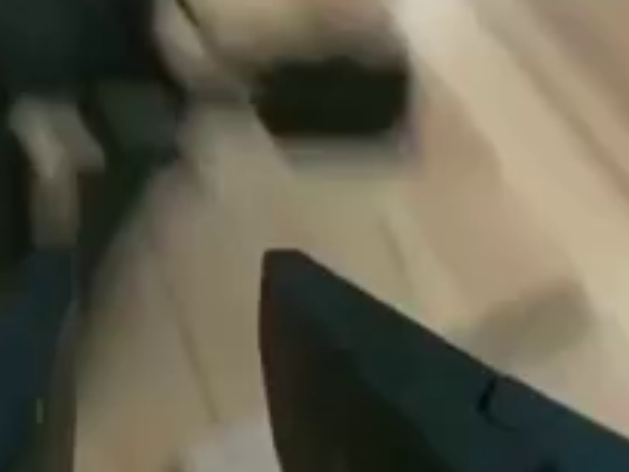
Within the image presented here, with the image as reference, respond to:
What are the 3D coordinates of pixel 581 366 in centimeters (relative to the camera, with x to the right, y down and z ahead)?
(7.7, 3.8, 32.9)

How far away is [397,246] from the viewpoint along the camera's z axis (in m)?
0.344

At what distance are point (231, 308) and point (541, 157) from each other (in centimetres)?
14.0

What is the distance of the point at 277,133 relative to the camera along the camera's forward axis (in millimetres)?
254

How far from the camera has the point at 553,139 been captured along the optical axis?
396 millimetres

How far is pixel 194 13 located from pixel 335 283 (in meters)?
0.318

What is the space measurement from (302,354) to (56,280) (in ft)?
0.078

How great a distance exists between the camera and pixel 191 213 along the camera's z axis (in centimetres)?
33.3

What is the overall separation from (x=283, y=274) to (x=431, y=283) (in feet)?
0.780

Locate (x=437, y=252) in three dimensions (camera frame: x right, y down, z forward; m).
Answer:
(0.038, 0.005, 0.346)

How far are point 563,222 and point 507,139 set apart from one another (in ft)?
0.134

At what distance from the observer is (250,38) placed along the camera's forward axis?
398mm

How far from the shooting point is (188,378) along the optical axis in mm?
293

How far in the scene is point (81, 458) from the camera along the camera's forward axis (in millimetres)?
269

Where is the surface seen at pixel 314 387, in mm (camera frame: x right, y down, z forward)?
(0, 13, 91)

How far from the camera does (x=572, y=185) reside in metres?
0.381

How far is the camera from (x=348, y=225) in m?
0.346

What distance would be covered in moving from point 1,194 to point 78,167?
0.87 inches
